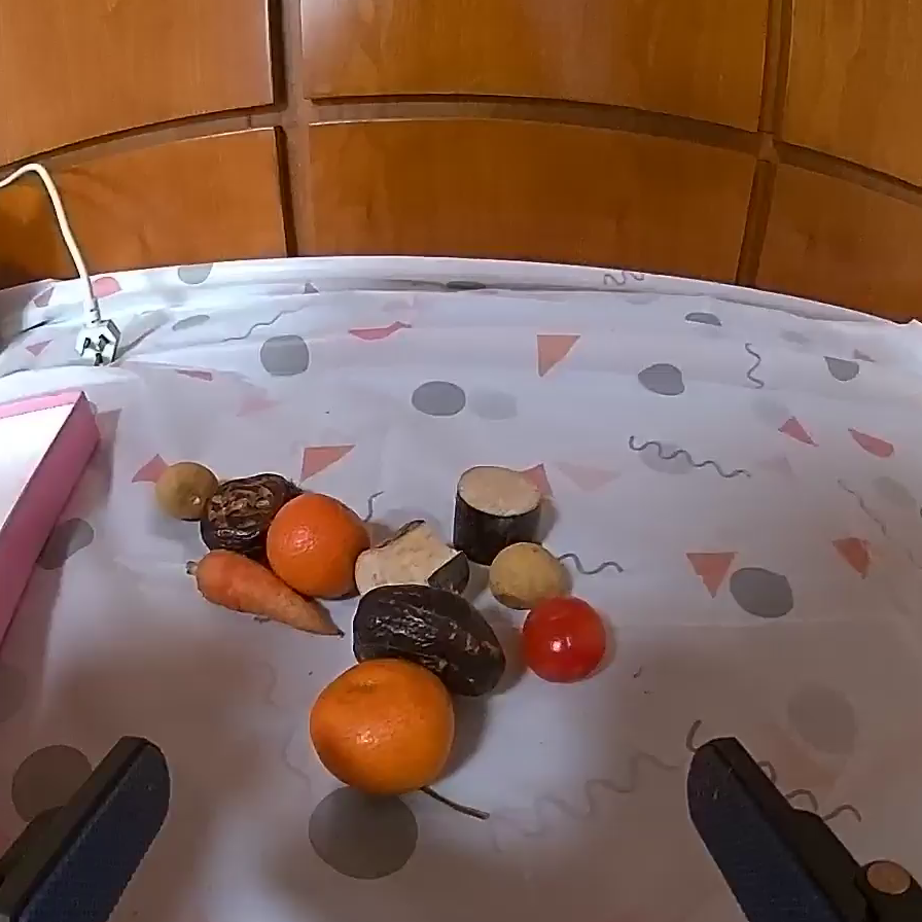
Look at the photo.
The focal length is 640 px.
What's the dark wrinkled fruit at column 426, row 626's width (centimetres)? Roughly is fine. Around 2 cm
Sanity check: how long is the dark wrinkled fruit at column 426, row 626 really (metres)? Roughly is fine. Around 0.05 m
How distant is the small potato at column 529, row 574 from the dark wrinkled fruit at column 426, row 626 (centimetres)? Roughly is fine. Around 6 cm
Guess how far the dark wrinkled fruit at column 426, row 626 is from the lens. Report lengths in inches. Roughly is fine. Around 7 in
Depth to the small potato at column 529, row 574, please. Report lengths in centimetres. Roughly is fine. Around 23 cm
